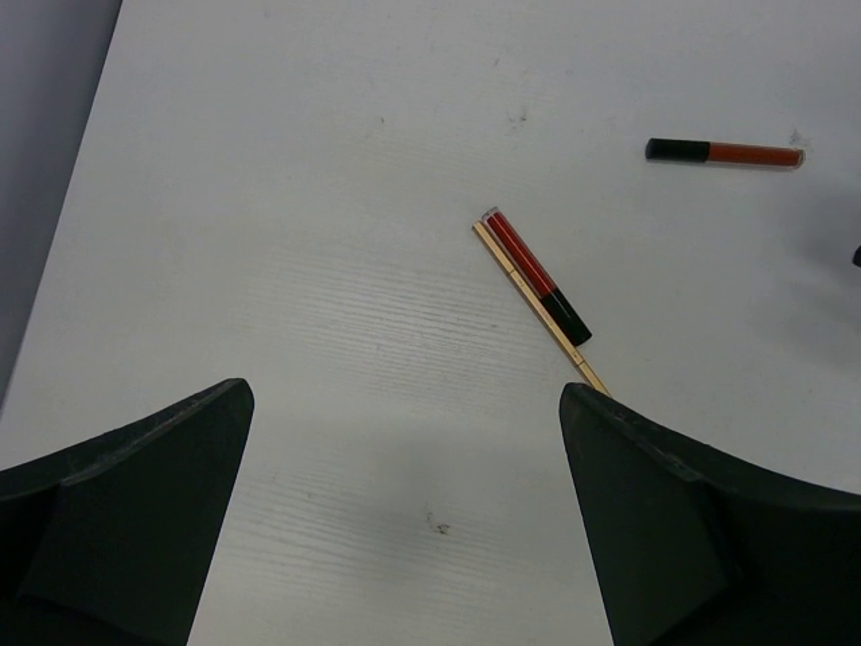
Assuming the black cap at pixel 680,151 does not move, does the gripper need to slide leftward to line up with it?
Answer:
no
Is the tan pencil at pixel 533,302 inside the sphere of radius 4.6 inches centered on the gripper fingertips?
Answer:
no
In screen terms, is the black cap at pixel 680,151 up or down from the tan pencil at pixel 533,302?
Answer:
up
